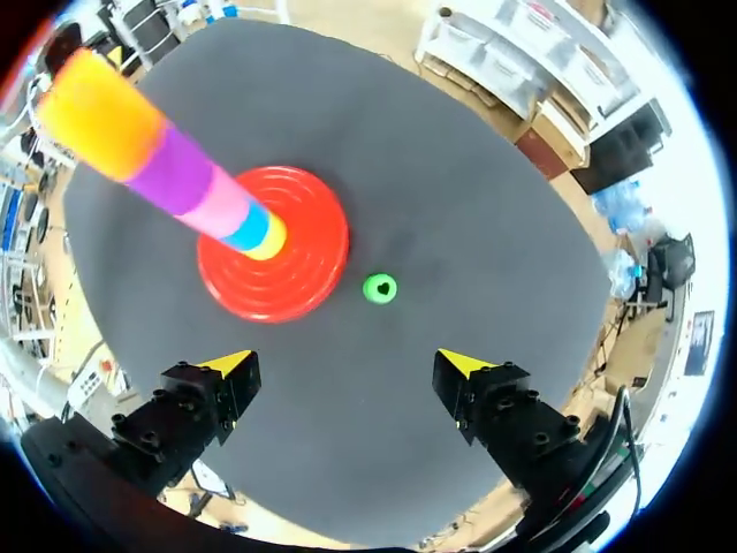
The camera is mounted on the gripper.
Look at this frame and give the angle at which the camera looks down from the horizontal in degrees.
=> approximately 85 deg
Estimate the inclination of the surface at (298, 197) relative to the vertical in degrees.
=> approximately 89 deg
